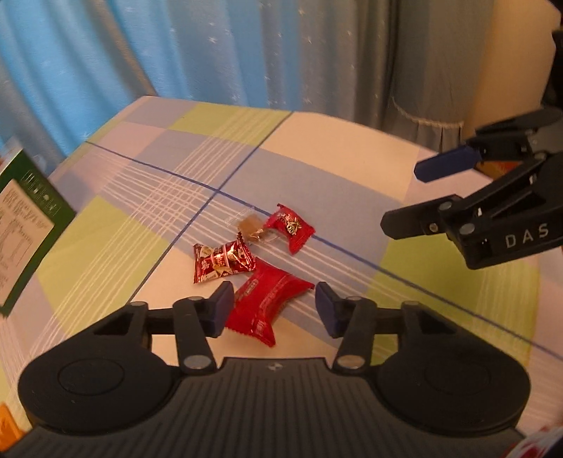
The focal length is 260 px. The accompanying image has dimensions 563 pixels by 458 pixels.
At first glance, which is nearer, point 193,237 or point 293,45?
point 193,237

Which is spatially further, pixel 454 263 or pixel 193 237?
pixel 193 237

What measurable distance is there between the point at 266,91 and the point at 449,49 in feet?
2.391

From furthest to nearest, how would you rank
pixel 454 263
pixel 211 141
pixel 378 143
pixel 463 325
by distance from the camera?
pixel 211 141 > pixel 378 143 > pixel 454 263 > pixel 463 325

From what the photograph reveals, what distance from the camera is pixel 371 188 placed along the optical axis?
243 mm

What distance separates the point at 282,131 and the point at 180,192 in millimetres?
145

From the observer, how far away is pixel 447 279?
17.8 centimetres

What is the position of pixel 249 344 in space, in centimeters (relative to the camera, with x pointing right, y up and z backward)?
(-1.9, -8.7, -17.6)

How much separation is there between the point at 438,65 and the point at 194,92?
88.9 cm

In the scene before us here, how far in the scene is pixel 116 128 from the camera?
42.0cm

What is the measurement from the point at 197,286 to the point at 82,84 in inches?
23.41

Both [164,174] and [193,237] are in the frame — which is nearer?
[193,237]

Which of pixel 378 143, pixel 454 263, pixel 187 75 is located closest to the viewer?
pixel 454 263

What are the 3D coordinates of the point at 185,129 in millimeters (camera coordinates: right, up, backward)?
(-131, 138, -356)

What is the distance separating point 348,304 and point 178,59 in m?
0.719

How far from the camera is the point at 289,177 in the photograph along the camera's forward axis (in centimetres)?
26.6

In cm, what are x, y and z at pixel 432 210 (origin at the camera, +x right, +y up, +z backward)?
(8.2, 0.7, -12.0)

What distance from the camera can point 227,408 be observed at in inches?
1.76

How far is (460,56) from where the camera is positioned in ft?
2.162

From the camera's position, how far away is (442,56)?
0.687 meters

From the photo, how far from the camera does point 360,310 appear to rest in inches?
3.59

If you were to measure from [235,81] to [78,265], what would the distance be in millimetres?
619

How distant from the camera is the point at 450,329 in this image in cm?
6.7
